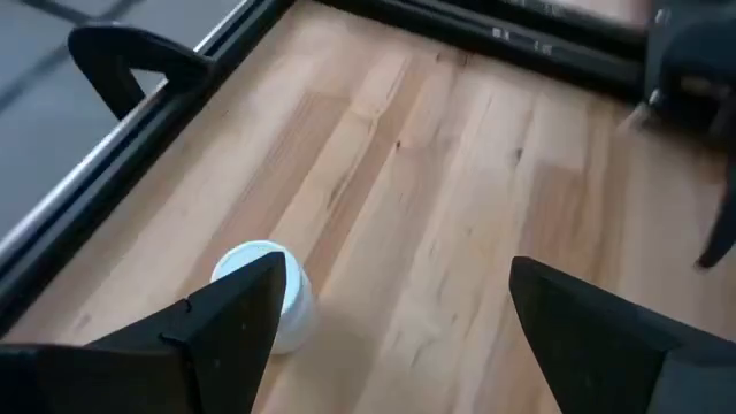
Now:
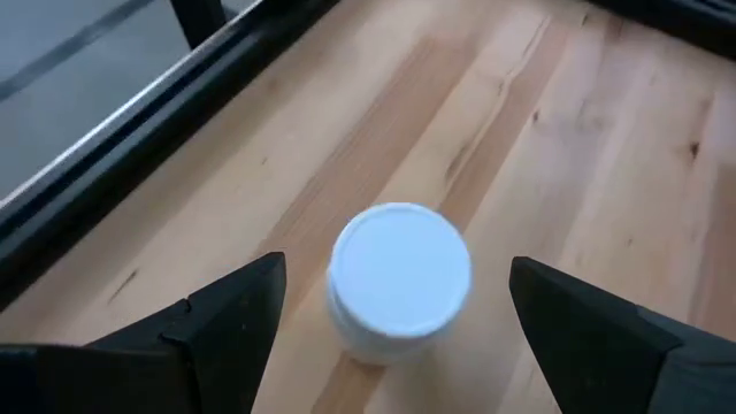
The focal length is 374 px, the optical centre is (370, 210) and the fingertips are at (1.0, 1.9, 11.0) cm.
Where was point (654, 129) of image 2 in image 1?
[490, 141]
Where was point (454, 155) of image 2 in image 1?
[334, 187]
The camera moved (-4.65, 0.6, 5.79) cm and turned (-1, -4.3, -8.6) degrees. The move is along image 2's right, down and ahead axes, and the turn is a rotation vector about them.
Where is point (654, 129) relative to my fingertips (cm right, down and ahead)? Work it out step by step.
Same point in image 1: (490, 141)
Lens distortion: small
Corrected for the turn = (490, 141) rotated by (1, 4.3, 8.6) degrees = (532, 154)
Disparity in x = 532 - 654 = -122 px
Pixels from centre = 532 - 370 = 162 px
Depth = (focal length * move right - pixels from centre * move ahead) / disparity = (374 * (-4.65) - 162 * 5.79) / (-122) = (-1739.1 - 937.98) / (-122) = -2677.08 / (-122) = 21.9 cm
Right of the camera: about 16.9 cm
Down from the camera: about -4.9 cm
Offset = (right, down, depth) - fingertips = (16.9, -4.9, 21.9) - (1.0, 1.9, 11.0) = (15.9, -6.8, 10.9) cm
Would closing now pinch that exact spot? no
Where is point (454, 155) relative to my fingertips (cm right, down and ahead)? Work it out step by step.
Same point in image 1: (334, 187)
Lens distortion: small
Corrected for the turn = (334, 187) rotated by (1, 4.3, 8.6) degrees = (366, 178)
Disparity in x = 366 - 454 = -88 px
Pixels from centre = 366 - 370 = -4 px
Depth = (focal length * move right - pixels from centre * move ahead) / disparity = (374 * (-4.65) - (-4) * 5.79) / (-88) = (-1739.1 - (-23.16)) / (-88) = -1715.94 / (-88) = 19.5 cm
Right of the camera = (x - centre x) * depth / focal length = (454 - 370) * 19.5 / 374 = 4.4 cm
Down from the camera = (y - centre y) * depth / focal length = (155 - 210) * 19.5 / 374 = -2.9 cm
Offset = (right, down, depth) - fingertips = (4.4, -2.9, 19.5) - (1.0, 1.9, 11.0) = (3.4, -4.8, 8.5) cm
Would closing now pinch that exact spot? no
